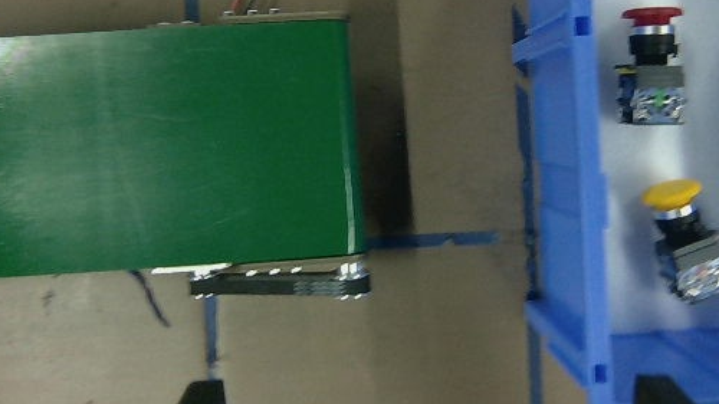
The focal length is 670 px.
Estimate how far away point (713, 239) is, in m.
0.44
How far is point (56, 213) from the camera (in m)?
0.42
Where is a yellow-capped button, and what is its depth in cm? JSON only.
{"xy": [672, 194], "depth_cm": 44.3}
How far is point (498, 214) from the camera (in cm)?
49.8
